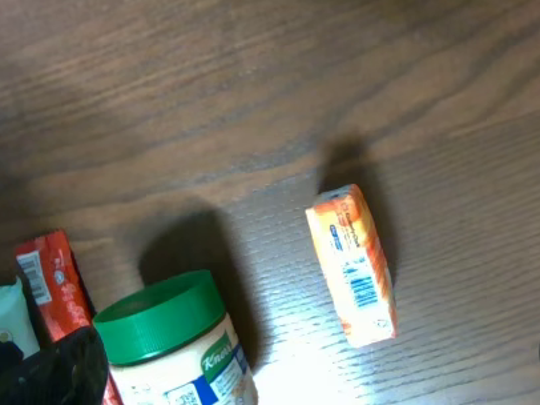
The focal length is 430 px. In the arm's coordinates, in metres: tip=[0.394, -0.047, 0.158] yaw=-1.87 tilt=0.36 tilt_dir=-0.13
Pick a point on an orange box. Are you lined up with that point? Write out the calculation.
Orange box: pixel (345, 235)
Where the gripper would land: (327, 253)
Error right in the picture ≈ 0.008 m
Error up in the picture ≈ 0.009 m
Picture right, in the arm's axes = (cos(yaw), sin(yaw)) = (cos(-1.87), sin(-1.87)) = (-0.295, -0.956)
Picture up, in the arm's axes = (-sin(yaw), cos(yaw)) = (0.956, -0.295)
Move = error right × picture right + error up × picture up = 0.008 × (-0.295, -0.956) + 0.009 × (0.956, -0.295) = (0.006, -0.010) m
Goal = tip + move = (0.394, -0.047) + (0.006, -0.010) = (0.400, -0.057) m
Length of the move = √(0.006² + (-0.010)²) = 0.012 m
Lined up (within 0.02 m)? 0.012 < 0.02, so yes
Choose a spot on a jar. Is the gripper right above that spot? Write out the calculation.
Jar: pixel (178, 367)
Where the gripper would land: (327, 253)
Error right in the picture ≈ -0.072 m
Error up in the picture ≈ -0.056 m
Picture right, in the arm's axes = (cos(yaw), sin(yaw)) = (cos(-1.87), sin(-1.87)) = (-0.295, -0.956)
Picture up, in the arm's axes = (-sin(yaw), cos(yaw)) = (0.956, -0.295)
Move = error right × picture right + error up × picture up = -0.072 × (-0.295, -0.956) + (-0.056) × (0.956, -0.295) = (-0.032, 0.085) m
Goal = tip + move = (0.394, -0.047) + (-0.032, 0.085) = (0.362, 0.038) m
Length of the move = √((-0.032)² + 0.085²) = 0.091 m
Lined up (within 0.02 m)? 0.091 ≥ 0.02, so no
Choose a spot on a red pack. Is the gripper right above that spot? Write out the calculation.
Red pack: pixel (45, 260)
Where the gripper would land: (327, 253)
Error right in the picture ≈ -0.177 m
Error up in the picture ≈ -0.018 m
Picture right, in the arm's axes = (cos(yaw), sin(yaw)) = (cos(-1.87), sin(-1.87)) = (-0.295, -0.956)
Picture up, in the arm's axes = (-sin(yaw), cos(yaw)) = (0.956, -0.295)
Move = error right × picture right + error up × picture up = -0.177 × (-0.295, -0.956) + (-0.018) × (0.956, -0.295) = (0.035, 0.175) m
Goal = tip + move = (0.394, -0.047) + (0.035, 0.175) = (0.429, 0.128) m
Length of the move = √(0.035² + 0.175²) = 0.178 m
Lined up (within 0.02 m)? 0.178 ≥ 0.02, so no
